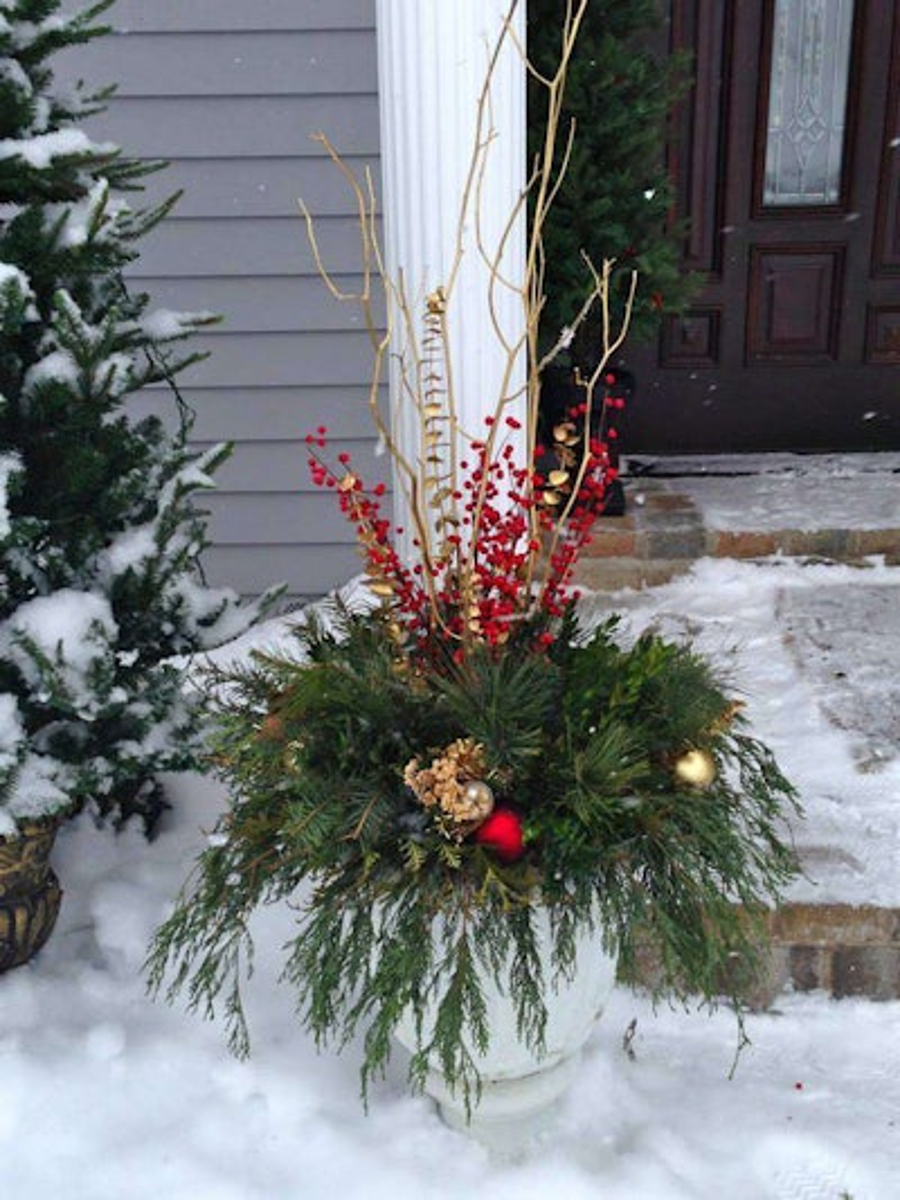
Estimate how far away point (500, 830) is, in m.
1.679
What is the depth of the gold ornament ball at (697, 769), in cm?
172.7
